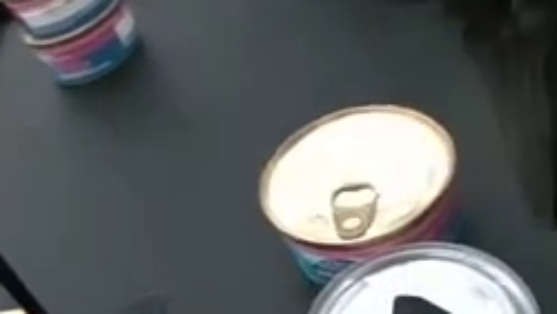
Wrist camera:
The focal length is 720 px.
true width of the gold-lidded tin near (355, 181) (m):
0.09
camera depth of the silver-lidded tin near (455, 275) (m):
0.28
Euclidean the gold-lidded tin near (355, 181)–the silver-lidded tin near (455, 275) (m):
0.06
